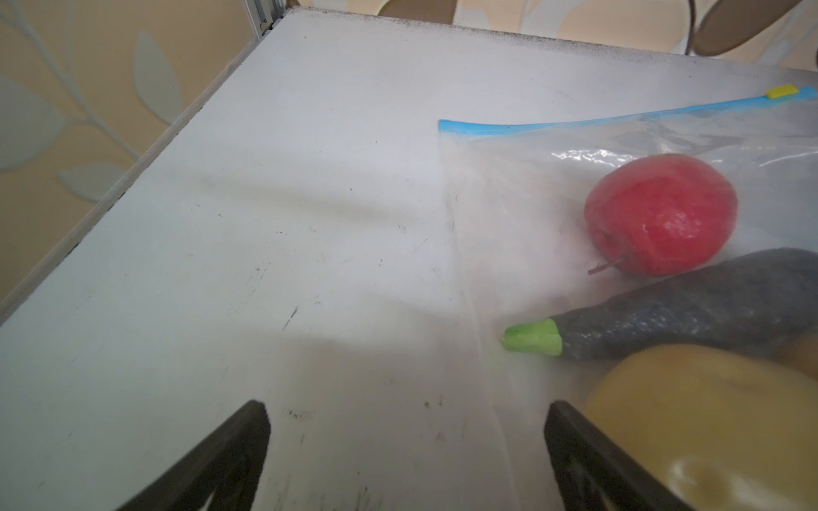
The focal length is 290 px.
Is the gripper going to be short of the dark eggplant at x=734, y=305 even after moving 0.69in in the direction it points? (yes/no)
yes

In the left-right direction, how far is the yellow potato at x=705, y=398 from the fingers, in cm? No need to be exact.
right: 10

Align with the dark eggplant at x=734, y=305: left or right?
right

